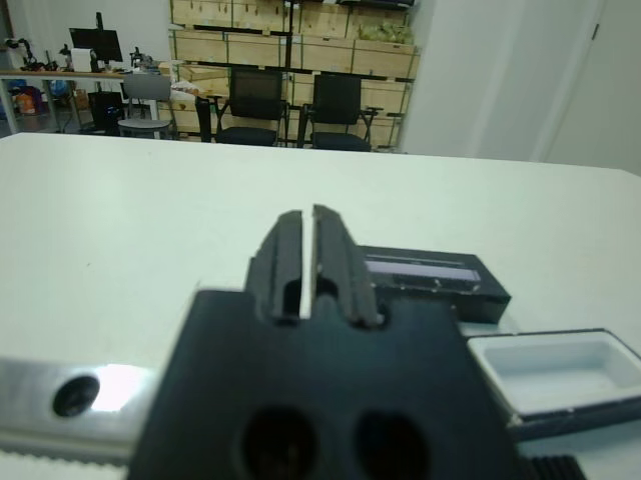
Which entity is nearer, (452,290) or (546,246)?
(452,290)

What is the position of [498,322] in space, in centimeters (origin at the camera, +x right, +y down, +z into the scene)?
(13.5, 5.6, 20.4)

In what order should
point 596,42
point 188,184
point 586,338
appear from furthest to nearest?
point 596,42 → point 188,184 → point 586,338

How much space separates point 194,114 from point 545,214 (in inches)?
107.27

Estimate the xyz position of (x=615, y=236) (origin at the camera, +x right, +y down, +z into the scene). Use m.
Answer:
(0.382, -0.006, 0.351)

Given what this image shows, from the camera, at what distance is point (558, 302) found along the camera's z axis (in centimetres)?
23.1

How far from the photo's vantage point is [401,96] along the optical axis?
106.17 inches

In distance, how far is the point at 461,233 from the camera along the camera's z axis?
0.327m

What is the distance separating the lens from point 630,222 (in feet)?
1.295

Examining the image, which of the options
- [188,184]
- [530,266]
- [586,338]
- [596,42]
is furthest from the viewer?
[596,42]

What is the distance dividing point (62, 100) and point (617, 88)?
19.161 feet

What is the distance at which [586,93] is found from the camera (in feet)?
7.685

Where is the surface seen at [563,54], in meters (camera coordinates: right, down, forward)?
(2.138, -1.540, 2.348)

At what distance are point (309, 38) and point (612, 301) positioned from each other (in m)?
2.888

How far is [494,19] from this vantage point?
2296 millimetres

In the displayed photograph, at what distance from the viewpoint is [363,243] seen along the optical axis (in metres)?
0.292

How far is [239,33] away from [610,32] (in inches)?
117.82

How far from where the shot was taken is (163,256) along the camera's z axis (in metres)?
0.250

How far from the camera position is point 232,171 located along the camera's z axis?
18.24 inches

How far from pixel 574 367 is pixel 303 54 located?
2.928 metres

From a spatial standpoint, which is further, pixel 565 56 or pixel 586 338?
pixel 565 56

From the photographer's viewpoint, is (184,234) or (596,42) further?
(596,42)

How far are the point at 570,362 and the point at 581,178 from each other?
0.613m
